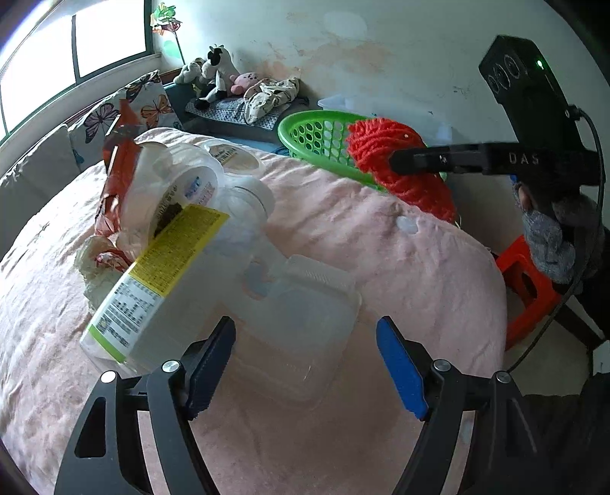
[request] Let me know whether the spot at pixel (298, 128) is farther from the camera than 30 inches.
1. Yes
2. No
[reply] 2.
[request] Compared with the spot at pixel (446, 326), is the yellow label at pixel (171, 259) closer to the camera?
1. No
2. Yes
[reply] 2.
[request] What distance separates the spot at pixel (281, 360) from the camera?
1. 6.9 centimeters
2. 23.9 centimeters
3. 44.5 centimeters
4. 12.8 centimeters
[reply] 4.
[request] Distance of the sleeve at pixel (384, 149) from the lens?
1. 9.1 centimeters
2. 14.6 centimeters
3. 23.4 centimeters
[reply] 2.
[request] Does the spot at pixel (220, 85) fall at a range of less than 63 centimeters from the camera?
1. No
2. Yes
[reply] 1.
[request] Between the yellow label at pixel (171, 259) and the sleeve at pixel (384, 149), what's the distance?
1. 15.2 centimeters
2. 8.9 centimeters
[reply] 1.
